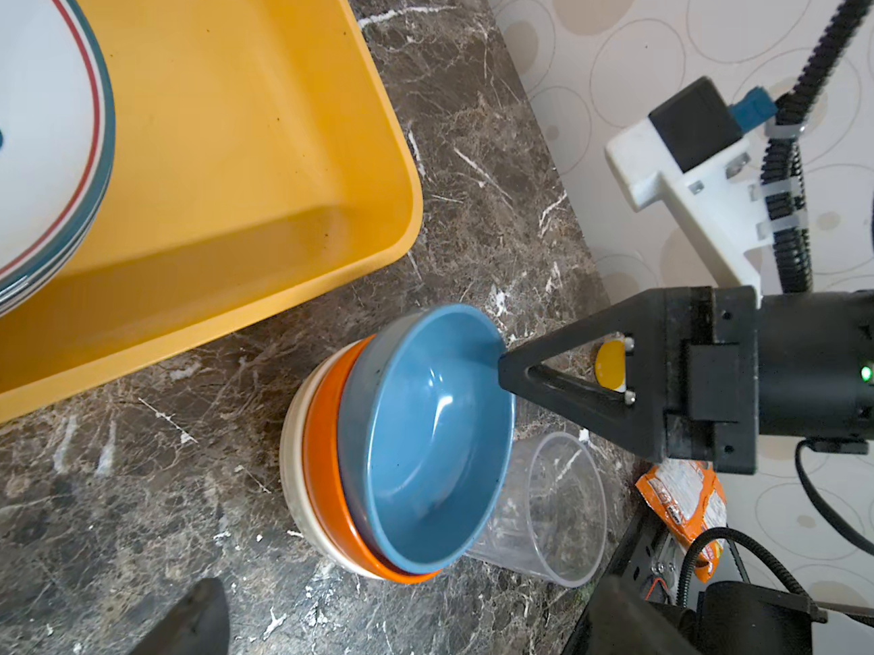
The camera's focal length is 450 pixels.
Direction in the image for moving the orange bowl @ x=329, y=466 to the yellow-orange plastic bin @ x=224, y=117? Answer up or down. up
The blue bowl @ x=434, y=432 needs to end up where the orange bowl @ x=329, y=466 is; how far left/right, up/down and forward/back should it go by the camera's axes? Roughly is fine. left 5 centimeters, then down 0 centimeters, then back 6 centimeters
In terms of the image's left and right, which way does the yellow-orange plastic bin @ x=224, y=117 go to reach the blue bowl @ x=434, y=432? right
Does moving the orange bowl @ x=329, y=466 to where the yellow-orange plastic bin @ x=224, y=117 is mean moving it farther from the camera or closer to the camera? farther
